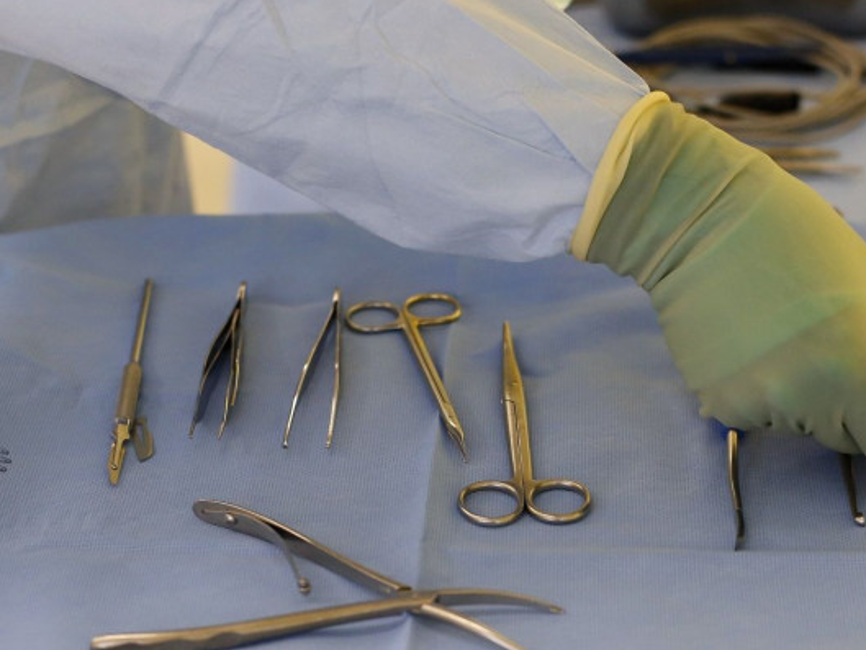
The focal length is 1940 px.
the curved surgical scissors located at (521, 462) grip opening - 0.05m
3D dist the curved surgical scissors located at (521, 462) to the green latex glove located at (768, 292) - 0.12m
